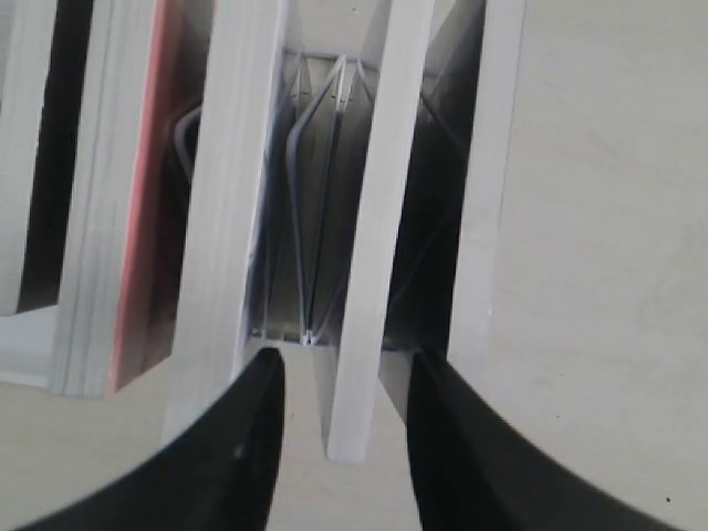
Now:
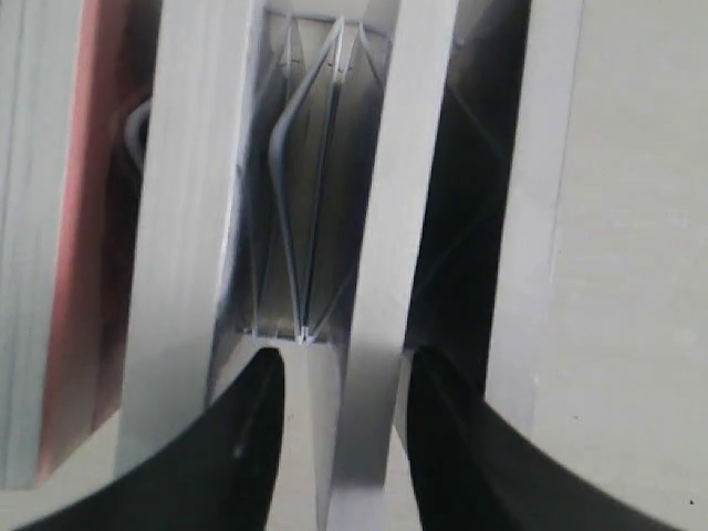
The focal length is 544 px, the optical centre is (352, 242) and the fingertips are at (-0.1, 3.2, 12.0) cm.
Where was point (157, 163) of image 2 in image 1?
[205, 148]
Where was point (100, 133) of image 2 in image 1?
[159, 130]
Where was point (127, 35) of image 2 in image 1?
[178, 61]
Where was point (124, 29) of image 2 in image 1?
[176, 55]
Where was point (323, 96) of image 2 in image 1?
[327, 123]
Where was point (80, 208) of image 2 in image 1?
[144, 191]
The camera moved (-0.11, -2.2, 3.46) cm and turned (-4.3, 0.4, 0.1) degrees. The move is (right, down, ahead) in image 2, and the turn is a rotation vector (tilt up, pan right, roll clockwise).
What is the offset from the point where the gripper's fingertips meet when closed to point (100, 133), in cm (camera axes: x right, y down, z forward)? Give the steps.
In image 1: (159, 130)
Lens distortion: small
Without the rotation = (159, 130) rotated by (4.3, -0.4, -0.1) degrees = (151, 87)
Disparity in x = 151 - 100 = 51 px
Pixels from centre = 151 - 352 = -201 px
Depth = (focal length * move right - pixels from centre * move ahead) / disparity = (544 * (-0.11) - (-201) * 3.46) / 51 = (-59.84 - (-695.46)) / 51 = 635.62 / 51 = 12.5 cm
Right of the camera = (x - centre x) * depth / focal length = (100 - 352) * 12.5 / 544 = -5.8 cm
Down from the camera = (y - centre y) * depth / focal length = (133 - 242) * 12.5 / 544 = -2.5 cm
From the fingertips = (right, down, depth) - fingertips = (-5.8, -2.5, 12.5) - (-0.1, 3.2, 12.0) = (-5.7, -5.7, 0.5) cm
Between the fingers? no
